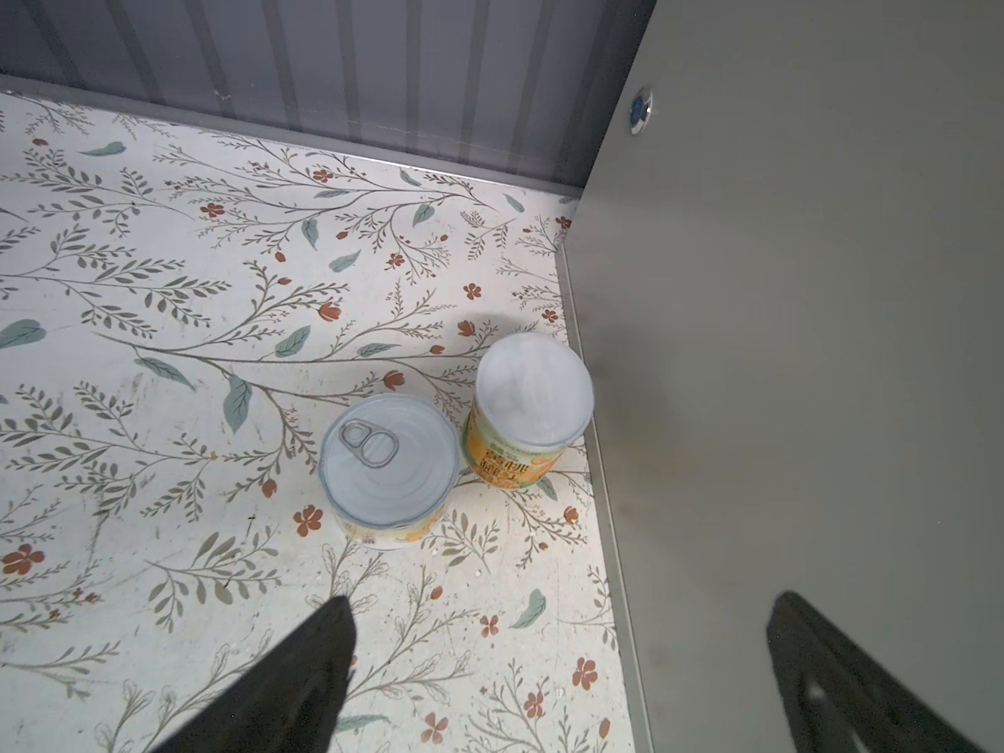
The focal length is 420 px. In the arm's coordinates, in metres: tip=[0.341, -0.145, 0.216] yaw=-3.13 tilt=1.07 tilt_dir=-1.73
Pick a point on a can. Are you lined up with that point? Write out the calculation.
Can: pixel (388, 459)
Spot straight below the gripper: (460, 654)
Error right in the image ≈ -0.056 m
Error up in the image ≈ 0.086 m
Image right, in the arm's axes = (cos(yaw), sin(yaw)) = (cos(-3.13), sin(-3.13)) = (-1.000, -0.012)
Image up, in the arm's axes = (-sin(yaw), cos(yaw)) = (0.012, -1.000)
Move = error right × image right + error up × image up = -0.056 × (-1.000, -0.012) + 0.086 × (0.012, -1.000) = (0.057, -0.085) m
Goal = tip + move = (0.341, -0.145) + (0.057, -0.085) = (0.398, -0.230) m
Distance to move = √(0.057² + (-0.085)²) = 0.102 m
Lined up (within 0.02 m)? 0.102 ≥ 0.02, so no
